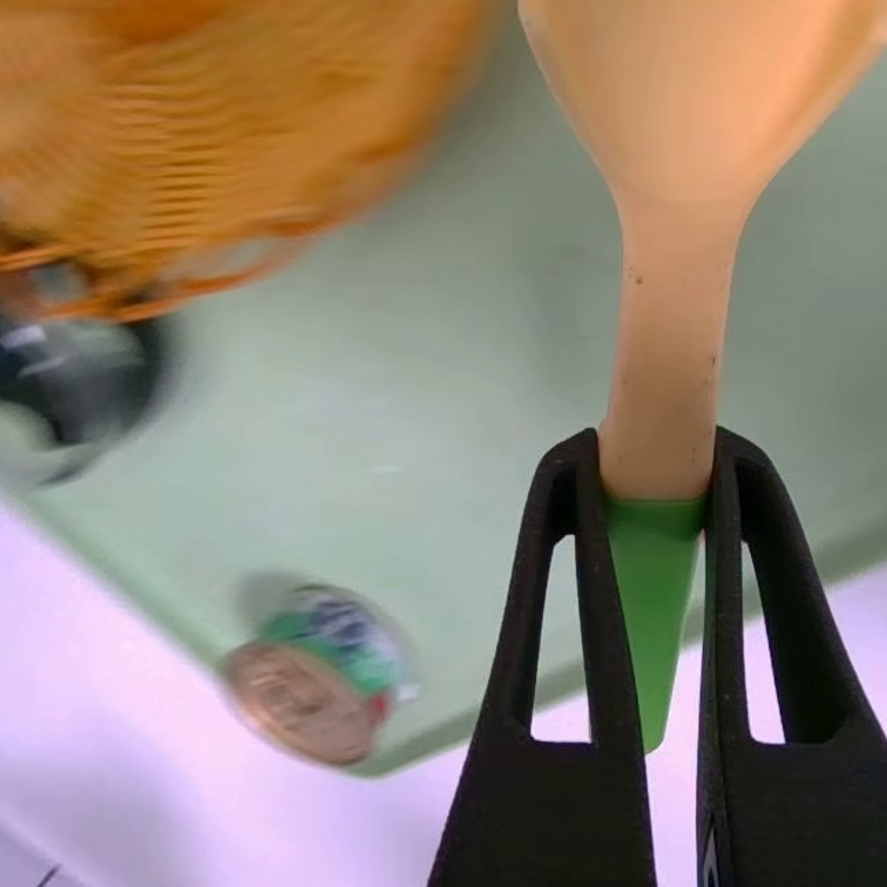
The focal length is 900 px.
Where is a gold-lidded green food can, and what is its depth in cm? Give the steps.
Position in the image: (322, 671)
Endpoints: (267, 620), (379, 729)
Apparent span = √((379 - 267)² + (729 - 620)²) = 156 px
Actual span ≈ 5.9 cm
Distance from the camera = focal length × actual span / apparent span = 900 × 5.9 / 156 = 34.0 cm
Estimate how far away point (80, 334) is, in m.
0.266
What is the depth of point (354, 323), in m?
0.268
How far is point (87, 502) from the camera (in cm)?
37.2
